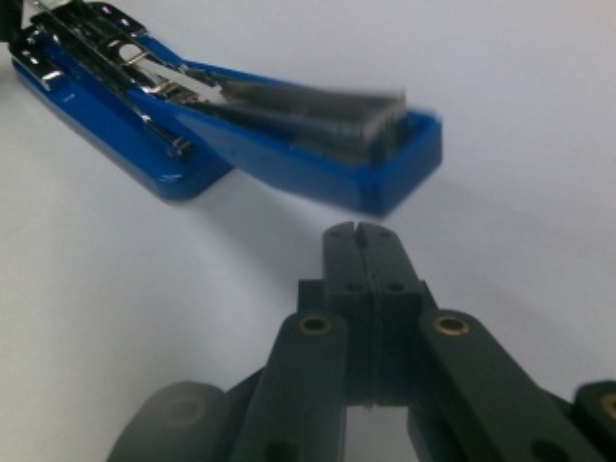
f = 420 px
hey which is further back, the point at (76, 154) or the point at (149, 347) The point at (76, 154)
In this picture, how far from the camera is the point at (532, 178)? About 6.1 in
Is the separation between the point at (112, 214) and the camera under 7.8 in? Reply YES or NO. YES
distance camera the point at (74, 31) About 6.8 in
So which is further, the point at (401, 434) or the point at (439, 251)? The point at (439, 251)
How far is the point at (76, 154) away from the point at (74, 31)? About 2.0 in
